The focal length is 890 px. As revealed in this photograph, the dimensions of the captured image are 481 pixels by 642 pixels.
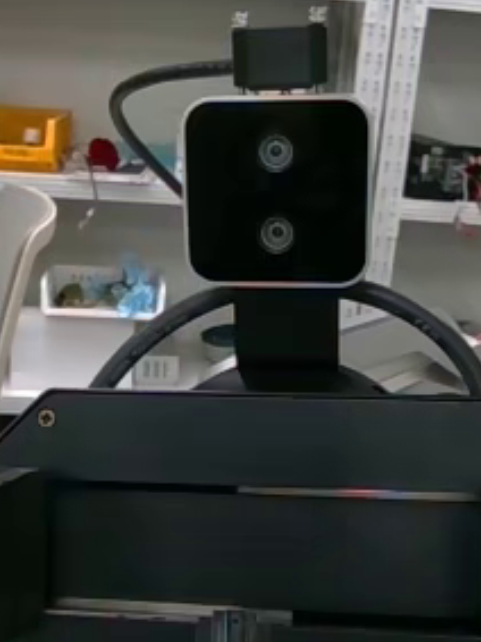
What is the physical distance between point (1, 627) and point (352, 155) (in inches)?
4.78

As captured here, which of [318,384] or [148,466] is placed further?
[318,384]

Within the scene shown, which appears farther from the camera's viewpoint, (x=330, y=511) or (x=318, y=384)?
(x=318, y=384)

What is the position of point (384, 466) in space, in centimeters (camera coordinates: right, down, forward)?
(2.9, 2.9, 17.8)

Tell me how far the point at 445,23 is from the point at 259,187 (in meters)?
2.885

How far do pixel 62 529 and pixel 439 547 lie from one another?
78mm

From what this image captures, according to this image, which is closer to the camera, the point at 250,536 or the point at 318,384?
the point at 250,536

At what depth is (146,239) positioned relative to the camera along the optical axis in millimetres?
2759

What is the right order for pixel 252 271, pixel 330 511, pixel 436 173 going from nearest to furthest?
pixel 330 511 → pixel 252 271 → pixel 436 173

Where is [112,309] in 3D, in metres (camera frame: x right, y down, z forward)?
(-0.378, -0.030, 2.645)

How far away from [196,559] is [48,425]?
1.65 inches

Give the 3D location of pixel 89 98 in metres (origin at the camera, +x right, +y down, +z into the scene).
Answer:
(-0.456, -0.672, 2.742)

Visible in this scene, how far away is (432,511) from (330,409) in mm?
29

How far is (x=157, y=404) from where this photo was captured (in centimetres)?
18.7

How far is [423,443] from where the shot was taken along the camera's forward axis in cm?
17.7

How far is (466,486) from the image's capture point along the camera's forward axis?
0.572 feet

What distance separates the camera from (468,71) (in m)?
2.910

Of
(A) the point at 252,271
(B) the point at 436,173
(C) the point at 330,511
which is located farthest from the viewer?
(B) the point at 436,173

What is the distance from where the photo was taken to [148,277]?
2.709 metres

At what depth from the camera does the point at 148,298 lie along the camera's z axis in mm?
2648

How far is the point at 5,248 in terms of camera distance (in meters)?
1.275

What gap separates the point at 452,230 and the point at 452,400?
9.405 feet

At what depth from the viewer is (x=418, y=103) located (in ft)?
9.594
